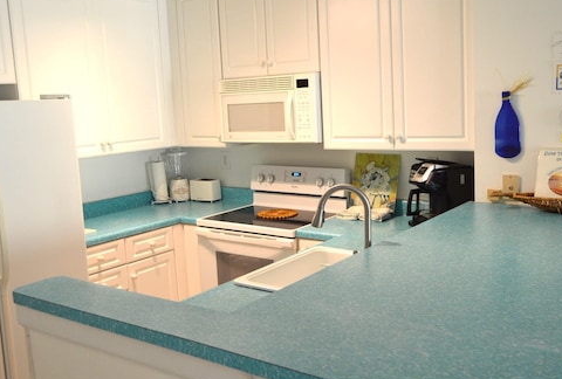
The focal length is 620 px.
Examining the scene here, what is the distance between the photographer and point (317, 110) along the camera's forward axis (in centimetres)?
338

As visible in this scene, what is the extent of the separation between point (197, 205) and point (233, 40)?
112cm

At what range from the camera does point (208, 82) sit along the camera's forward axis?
12.5 feet

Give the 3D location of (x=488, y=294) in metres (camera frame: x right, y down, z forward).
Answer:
(0.53, 0.27, 1.57)

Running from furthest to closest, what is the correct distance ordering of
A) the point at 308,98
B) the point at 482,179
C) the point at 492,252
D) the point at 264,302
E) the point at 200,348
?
the point at 308,98, the point at 482,179, the point at 492,252, the point at 264,302, the point at 200,348

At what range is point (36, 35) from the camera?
3219mm

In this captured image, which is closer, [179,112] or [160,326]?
[160,326]

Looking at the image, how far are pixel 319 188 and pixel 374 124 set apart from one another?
64 cm

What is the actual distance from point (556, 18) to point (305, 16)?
1.33 m

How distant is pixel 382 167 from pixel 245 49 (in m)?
1.05

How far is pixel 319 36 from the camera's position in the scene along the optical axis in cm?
332

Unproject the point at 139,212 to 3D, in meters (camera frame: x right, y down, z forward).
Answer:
(-0.90, 0.15, 3.95)

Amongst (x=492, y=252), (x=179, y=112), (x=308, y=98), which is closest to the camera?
(x=492, y=252)

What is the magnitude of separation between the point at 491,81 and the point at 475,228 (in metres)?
0.75

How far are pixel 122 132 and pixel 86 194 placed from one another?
19.3 inches

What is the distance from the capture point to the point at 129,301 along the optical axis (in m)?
1.56

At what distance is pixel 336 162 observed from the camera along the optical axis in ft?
12.3

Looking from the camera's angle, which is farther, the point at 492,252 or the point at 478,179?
the point at 478,179

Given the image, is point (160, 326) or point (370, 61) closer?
point (160, 326)

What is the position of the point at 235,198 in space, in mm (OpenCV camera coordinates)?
(-305, 59, 4185)

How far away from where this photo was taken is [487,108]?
273 centimetres

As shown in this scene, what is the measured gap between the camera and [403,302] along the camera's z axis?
1536mm

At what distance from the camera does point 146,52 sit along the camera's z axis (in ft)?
12.6
